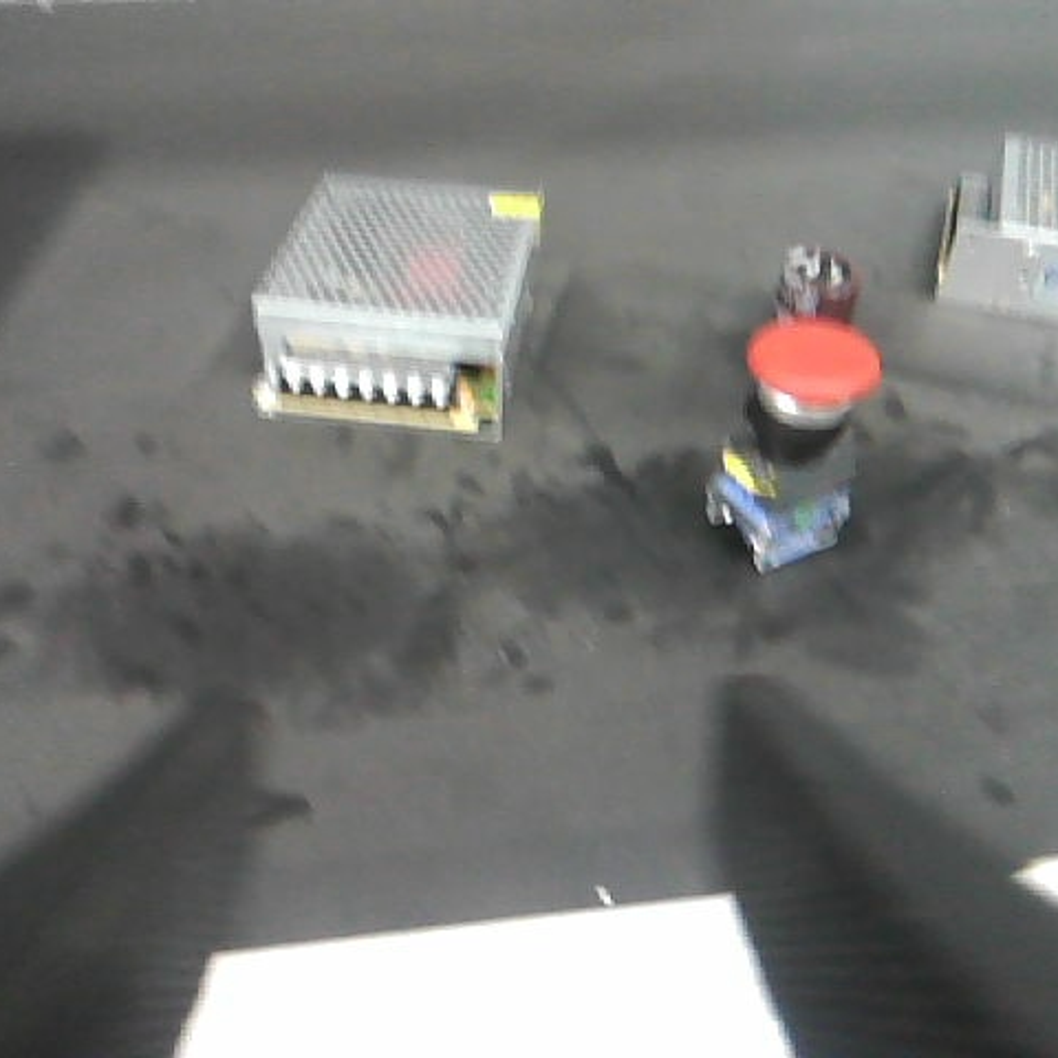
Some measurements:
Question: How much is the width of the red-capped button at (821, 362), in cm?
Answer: 3.9

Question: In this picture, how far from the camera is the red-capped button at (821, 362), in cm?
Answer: 32.8

